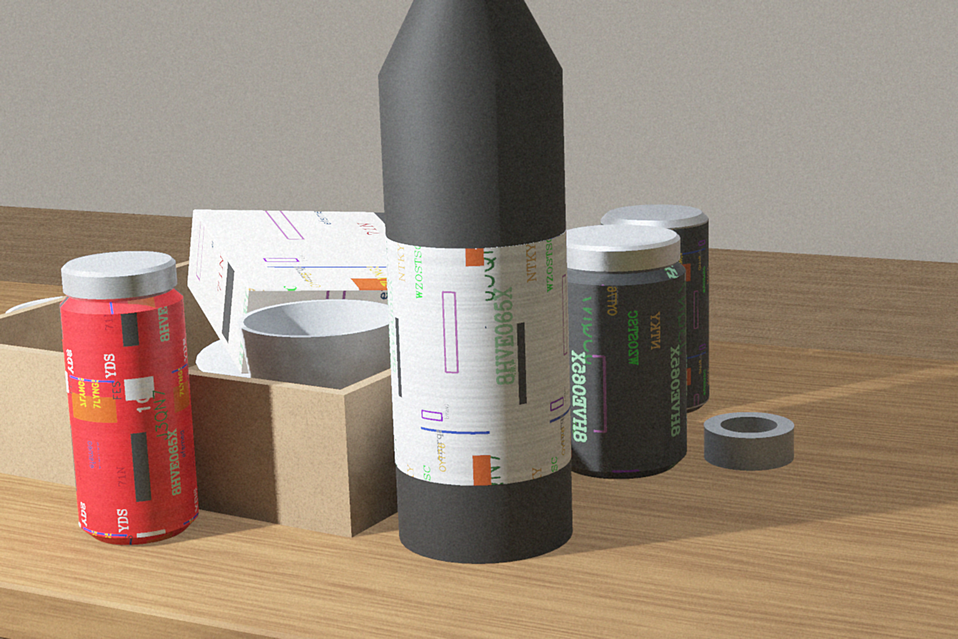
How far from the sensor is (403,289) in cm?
84.0

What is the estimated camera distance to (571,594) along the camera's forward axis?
813 mm

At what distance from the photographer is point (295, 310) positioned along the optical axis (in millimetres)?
1013

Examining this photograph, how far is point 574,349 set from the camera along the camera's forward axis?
959mm

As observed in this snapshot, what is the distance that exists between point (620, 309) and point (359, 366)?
142 mm

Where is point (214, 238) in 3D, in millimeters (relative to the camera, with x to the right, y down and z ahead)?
(-167, -51, 1116)

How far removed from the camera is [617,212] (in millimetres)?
1088

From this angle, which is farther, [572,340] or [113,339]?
[572,340]

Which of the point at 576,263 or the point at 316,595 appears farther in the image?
the point at 576,263

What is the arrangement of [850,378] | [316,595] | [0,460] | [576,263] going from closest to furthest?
[316,595]
[576,263]
[0,460]
[850,378]

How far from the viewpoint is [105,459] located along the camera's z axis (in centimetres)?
88.0

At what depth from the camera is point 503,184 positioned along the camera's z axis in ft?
2.670

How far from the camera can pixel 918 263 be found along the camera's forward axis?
5448 millimetres

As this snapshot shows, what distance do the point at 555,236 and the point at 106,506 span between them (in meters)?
0.264

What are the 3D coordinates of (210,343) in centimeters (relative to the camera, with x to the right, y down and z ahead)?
(-18.9, 1.7, 124.7)

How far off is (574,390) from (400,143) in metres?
0.206

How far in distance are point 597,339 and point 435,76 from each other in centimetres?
20.7
